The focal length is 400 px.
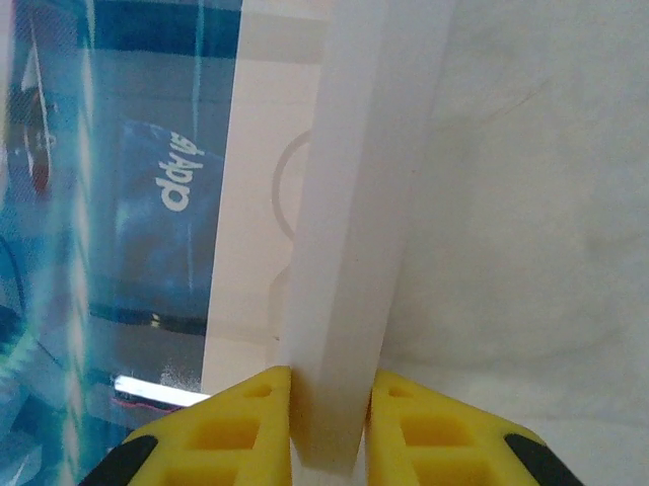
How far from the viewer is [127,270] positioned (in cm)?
10.9

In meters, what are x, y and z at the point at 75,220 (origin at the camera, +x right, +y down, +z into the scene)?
(-0.068, -0.007, 0.109)

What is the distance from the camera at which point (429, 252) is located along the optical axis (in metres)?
0.098

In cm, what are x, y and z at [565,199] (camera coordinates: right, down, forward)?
(5.6, -1.0, 9.0)

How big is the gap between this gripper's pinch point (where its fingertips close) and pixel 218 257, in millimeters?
43

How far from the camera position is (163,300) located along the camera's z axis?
0.108 meters

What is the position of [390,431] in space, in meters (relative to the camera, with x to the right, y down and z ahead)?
(0.012, 0.031, 0.065)

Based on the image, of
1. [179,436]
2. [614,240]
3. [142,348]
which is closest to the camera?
[179,436]

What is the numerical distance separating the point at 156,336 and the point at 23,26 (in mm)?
91

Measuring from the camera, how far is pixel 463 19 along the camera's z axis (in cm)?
8.7

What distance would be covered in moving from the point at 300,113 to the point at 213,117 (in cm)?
2.2

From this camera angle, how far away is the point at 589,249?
90 mm

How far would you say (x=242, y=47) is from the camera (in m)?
0.093

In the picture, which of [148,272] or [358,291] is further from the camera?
[148,272]

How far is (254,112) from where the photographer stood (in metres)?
0.095

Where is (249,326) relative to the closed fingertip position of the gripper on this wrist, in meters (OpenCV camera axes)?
(-0.020, -0.014, 0.011)

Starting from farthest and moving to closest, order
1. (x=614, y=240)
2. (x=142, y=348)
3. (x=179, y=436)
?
(x=142, y=348) → (x=614, y=240) → (x=179, y=436)

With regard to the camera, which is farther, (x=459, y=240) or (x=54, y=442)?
(x=54, y=442)

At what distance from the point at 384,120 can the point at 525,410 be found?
0.270 ft

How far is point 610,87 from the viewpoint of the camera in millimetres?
83

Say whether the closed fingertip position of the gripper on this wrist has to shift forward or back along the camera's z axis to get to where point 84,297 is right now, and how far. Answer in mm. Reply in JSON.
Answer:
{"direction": "forward", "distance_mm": 21}

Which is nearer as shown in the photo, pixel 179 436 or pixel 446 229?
pixel 179 436

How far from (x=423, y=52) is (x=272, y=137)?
1.61 inches

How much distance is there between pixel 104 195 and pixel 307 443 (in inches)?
3.20

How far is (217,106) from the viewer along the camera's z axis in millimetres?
97

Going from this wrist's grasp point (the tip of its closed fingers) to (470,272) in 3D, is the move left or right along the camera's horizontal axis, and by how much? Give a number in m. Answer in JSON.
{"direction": "right", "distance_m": 0.035}

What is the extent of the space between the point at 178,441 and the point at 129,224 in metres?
0.064
